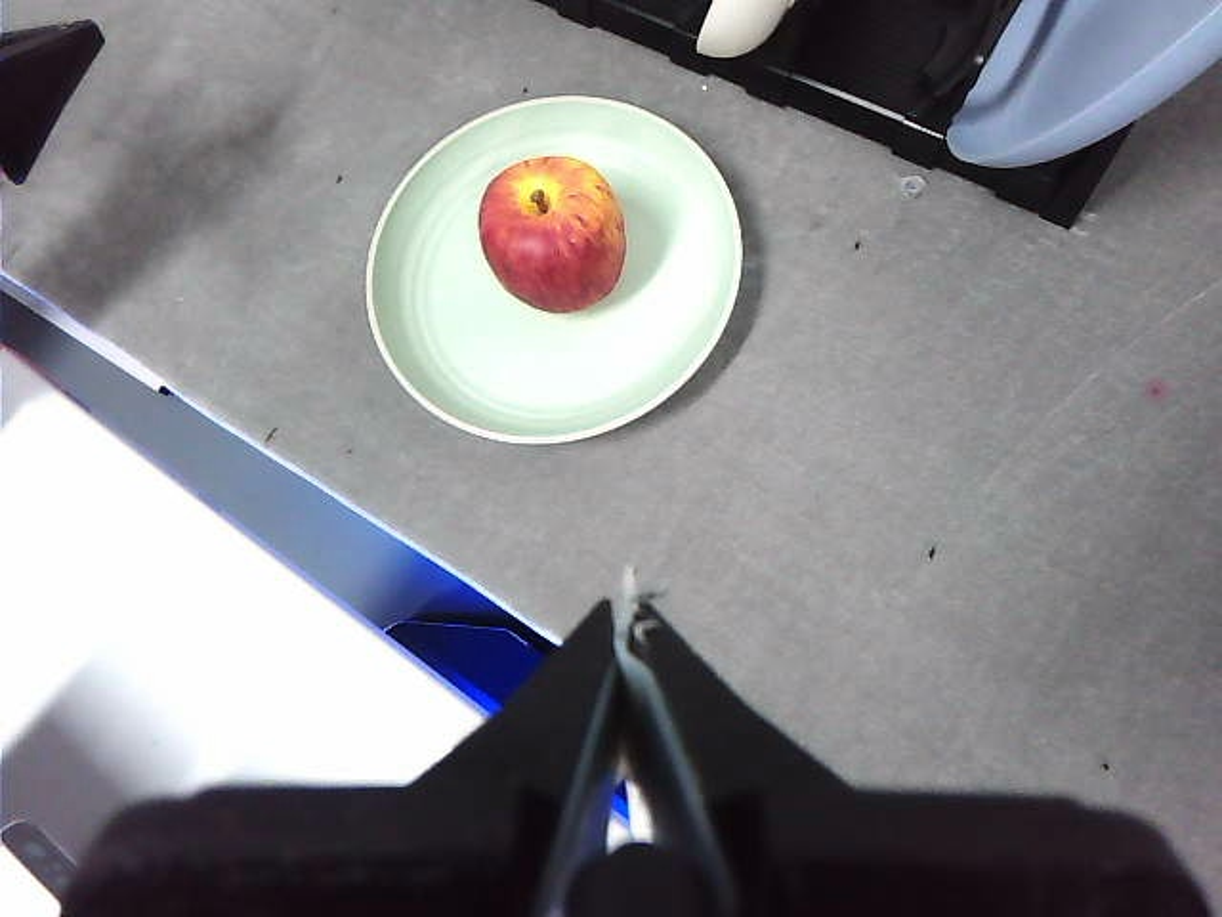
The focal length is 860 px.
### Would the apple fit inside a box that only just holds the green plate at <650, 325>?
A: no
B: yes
B

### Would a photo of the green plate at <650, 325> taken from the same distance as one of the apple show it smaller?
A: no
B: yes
A

